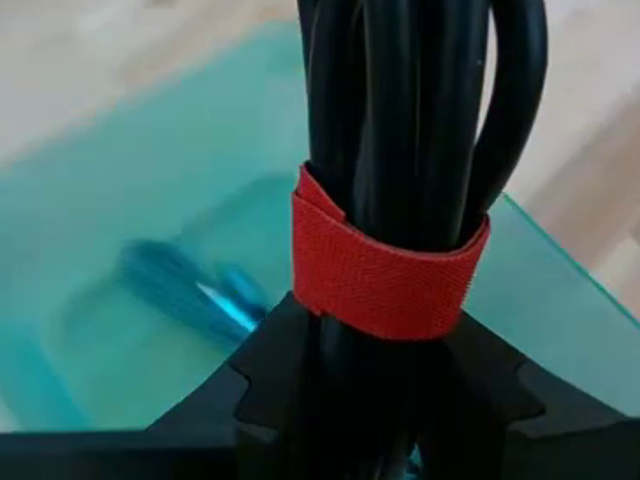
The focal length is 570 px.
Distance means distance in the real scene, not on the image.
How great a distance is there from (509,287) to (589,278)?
0.034 m

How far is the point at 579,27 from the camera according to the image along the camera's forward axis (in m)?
0.281

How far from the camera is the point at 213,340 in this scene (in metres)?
0.189

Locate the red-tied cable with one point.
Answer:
[408, 92]

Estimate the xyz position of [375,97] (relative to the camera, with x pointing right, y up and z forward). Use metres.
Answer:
(0.006, 0.016, 0.065)

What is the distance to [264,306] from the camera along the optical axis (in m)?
0.196

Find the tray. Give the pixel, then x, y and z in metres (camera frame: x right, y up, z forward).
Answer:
(32, 250), at (-0.100, -0.004, 0.193)

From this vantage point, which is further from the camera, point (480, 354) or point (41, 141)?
point (41, 141)

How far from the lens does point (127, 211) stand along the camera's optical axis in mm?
204

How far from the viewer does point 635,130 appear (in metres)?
0.257

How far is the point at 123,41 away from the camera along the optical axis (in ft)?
0.777

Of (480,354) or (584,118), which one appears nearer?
(480,354)

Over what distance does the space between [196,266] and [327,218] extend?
0.133m

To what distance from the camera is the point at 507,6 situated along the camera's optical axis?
7.0 cm

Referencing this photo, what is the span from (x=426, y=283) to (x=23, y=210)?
0.175 m

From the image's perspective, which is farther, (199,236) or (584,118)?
(584,118)

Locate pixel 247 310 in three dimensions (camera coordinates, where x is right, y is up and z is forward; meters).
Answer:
(-0.025, -0.024, 0.194)

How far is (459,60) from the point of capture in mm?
63

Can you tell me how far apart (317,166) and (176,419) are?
1.47 inches
